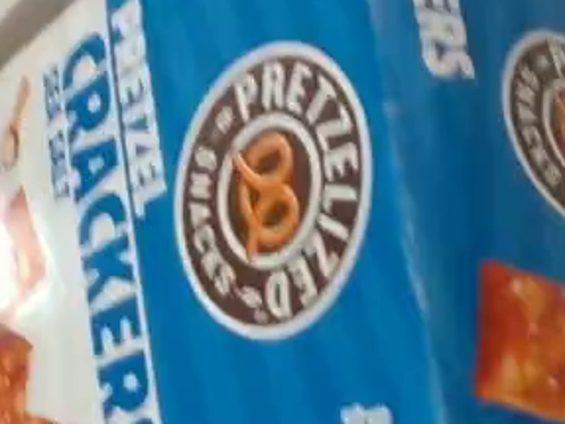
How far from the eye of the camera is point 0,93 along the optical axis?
1.039ft

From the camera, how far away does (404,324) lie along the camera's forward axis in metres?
0.20

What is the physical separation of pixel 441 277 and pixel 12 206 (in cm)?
14.5

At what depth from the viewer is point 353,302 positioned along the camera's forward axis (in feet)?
0.68

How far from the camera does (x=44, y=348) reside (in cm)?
28.7

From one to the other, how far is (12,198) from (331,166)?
11.9 cm

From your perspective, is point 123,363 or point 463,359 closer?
point 463,359

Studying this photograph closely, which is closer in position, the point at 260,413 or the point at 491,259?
the point at 491,259

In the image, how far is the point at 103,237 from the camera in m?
0.27

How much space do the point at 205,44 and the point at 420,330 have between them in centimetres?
8.6

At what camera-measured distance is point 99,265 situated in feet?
0.89

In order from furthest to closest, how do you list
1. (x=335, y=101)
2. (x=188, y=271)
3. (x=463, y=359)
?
(x=188, y=271) → (x=335, y=101) → (x=463, y=359)

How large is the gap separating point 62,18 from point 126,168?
0.167 feet

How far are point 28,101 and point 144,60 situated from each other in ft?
0.17

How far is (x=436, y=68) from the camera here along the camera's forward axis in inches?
8.29

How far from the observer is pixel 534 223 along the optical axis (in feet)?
0.69

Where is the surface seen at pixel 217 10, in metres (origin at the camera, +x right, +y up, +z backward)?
(-0.013, 0.041, -0.246)

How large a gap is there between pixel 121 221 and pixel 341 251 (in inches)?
2.82

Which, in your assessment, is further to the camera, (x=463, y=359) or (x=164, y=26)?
(x=164, y=26)

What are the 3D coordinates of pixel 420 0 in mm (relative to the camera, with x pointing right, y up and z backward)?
(25, 37, -215)

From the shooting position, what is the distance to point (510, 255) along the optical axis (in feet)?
0.67

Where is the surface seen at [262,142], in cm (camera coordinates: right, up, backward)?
(-0.4, 1.3, -23.2)

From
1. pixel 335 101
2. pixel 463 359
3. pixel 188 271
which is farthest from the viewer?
pixel 188 271
